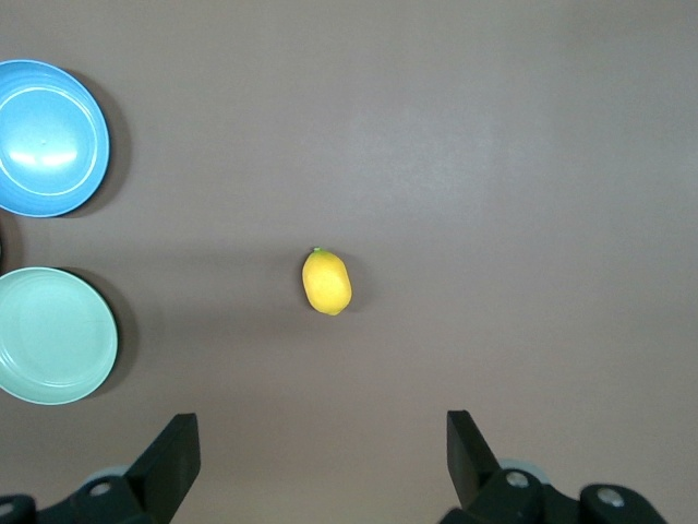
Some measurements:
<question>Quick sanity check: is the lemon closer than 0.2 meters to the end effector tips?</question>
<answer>no</answer>
